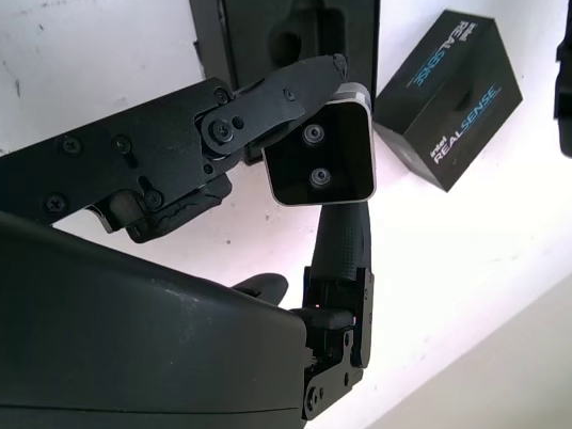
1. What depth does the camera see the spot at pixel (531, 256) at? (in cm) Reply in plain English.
I'd estimate 63.4 cm.
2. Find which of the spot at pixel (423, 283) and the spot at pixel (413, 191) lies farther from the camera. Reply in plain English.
The spot at pixel (423, 283) is the farther one.
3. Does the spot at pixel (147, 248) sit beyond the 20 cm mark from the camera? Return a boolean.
True
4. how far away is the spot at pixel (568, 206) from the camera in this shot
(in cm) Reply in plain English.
Approximately 60.8 cm.
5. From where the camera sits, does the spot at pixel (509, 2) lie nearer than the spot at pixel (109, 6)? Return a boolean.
False
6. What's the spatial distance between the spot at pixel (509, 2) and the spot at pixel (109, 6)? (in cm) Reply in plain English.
~29.2 cm
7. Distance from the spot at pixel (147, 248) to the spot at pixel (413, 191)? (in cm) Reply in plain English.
Roughly 23.9 cm in a straight line.
